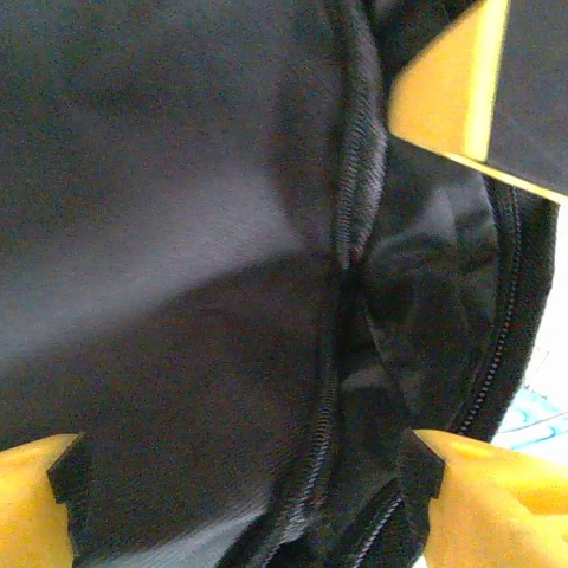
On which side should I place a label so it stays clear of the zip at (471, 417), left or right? Left
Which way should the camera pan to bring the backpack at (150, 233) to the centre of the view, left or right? Left
